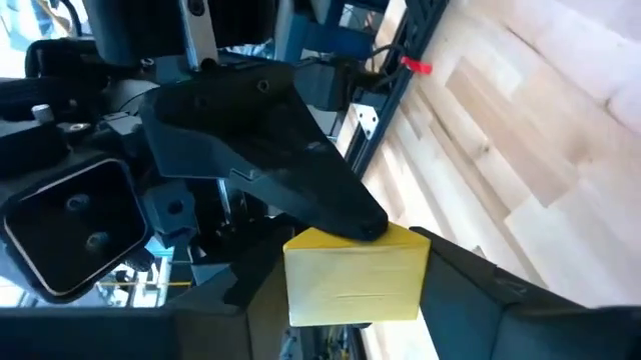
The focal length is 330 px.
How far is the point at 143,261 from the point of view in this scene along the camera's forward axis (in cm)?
14.9

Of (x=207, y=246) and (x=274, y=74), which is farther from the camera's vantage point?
(x=207, y=246)

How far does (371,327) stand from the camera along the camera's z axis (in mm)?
581

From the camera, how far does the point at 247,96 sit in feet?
0.39

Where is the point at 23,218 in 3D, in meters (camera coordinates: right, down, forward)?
(-0.099, 0.012, 0.106)

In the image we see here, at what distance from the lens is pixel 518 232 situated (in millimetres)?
311

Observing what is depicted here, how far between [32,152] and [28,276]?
45mm

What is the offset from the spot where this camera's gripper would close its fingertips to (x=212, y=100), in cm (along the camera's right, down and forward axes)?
(-4.8, -4.7, 0.0)

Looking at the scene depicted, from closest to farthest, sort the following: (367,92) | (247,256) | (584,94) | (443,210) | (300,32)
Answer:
(247,256) < (584,94) < (443,210) < (367,92) < (300,32)

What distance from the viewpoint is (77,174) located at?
11.8cm

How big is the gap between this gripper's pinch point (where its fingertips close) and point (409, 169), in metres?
0.41

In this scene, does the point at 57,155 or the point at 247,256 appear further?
the point at 57,155

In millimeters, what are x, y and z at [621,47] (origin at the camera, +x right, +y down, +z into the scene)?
(221, -101, 239)

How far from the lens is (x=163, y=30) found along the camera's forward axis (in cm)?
11.4

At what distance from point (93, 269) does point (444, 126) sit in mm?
404

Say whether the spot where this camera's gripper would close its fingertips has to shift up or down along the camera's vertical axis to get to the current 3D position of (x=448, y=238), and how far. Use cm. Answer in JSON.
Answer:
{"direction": "down", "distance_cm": 5.0}

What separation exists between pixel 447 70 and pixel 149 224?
0.41 m

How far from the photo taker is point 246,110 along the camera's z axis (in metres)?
0.12

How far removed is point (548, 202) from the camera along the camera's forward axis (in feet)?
0.93

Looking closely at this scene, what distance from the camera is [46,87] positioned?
173 mm

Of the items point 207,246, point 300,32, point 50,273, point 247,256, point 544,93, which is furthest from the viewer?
point 300,32

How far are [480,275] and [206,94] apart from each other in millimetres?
97

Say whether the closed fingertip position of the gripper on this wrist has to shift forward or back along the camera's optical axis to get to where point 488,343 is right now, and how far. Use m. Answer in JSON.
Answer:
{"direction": "back", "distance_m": 0.046}

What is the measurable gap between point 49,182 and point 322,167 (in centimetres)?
9.5

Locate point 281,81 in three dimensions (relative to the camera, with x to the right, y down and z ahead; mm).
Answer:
(-16, -40, 127)

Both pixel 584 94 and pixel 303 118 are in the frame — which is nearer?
pixel 303 118

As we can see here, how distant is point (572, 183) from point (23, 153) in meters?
0.35
